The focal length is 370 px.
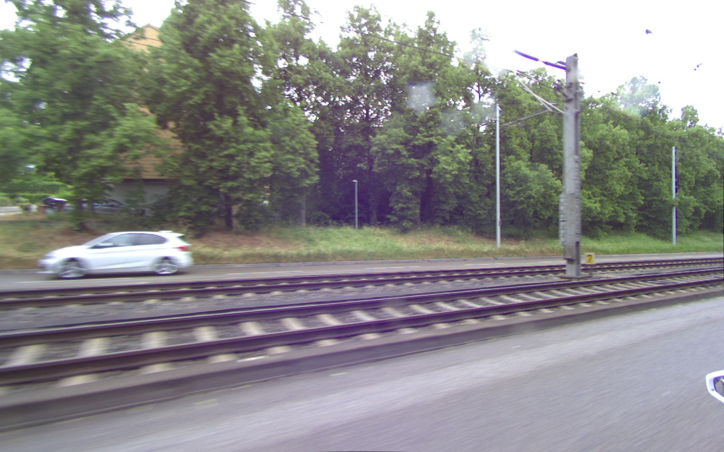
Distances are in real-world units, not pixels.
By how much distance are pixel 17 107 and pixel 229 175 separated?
350 inches

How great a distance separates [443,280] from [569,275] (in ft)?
15.5

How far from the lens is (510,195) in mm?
27416

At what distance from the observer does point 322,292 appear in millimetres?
8754

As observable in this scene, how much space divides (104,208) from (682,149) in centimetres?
6211

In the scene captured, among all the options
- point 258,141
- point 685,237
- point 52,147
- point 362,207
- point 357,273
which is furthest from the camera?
point 685,237

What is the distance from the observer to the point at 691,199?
43.3 m

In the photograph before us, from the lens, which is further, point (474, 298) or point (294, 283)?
point (294, 283)

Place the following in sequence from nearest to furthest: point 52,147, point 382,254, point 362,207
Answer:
point 52,147 → point 382,254 → point 362,207

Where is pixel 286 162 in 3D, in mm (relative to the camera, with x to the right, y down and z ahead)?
(-4258, -3469, 20087)

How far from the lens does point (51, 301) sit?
280 inches

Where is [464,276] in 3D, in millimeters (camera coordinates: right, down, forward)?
(3259, 1506, 12173)

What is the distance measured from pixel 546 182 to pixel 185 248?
83.9 feet

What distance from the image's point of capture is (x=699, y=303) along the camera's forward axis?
26.5 ft

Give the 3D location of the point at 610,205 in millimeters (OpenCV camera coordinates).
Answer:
(25411, -2268, 38385)

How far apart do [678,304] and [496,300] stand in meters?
3.72

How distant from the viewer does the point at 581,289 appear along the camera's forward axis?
32.0 ft

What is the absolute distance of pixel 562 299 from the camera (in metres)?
7.80

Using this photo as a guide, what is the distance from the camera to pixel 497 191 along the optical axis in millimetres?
28050

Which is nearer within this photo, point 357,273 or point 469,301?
point 469,301

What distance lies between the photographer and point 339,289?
9.14m

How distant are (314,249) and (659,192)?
42779 mm

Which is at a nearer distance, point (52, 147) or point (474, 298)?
point (474, 298)
